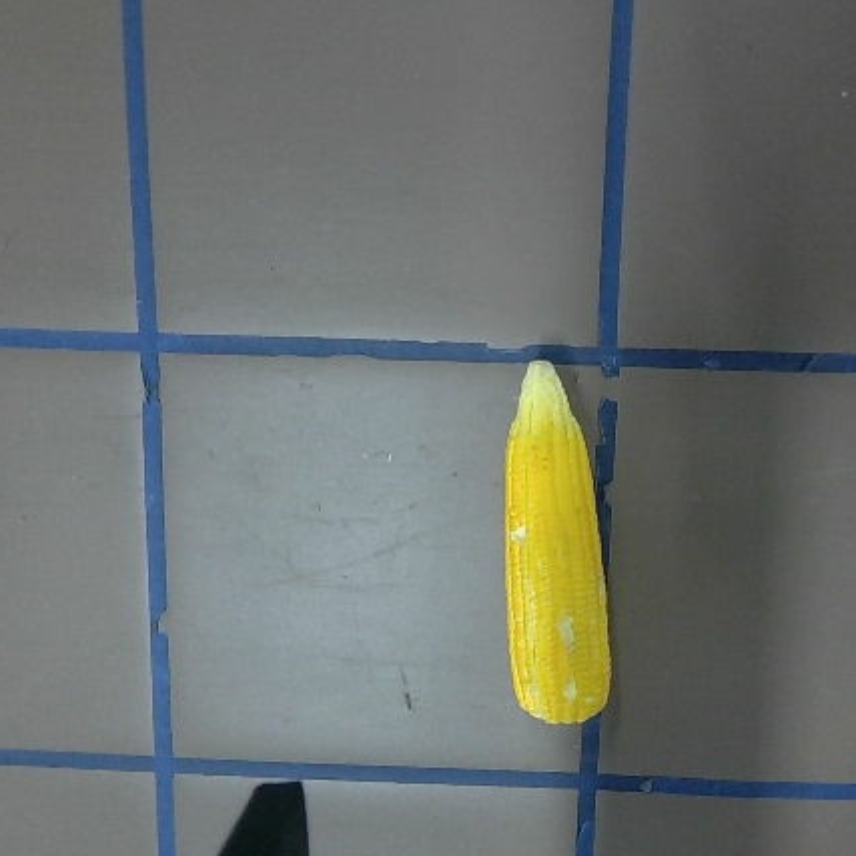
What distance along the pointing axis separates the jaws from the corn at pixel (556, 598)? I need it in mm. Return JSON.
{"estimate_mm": 289}

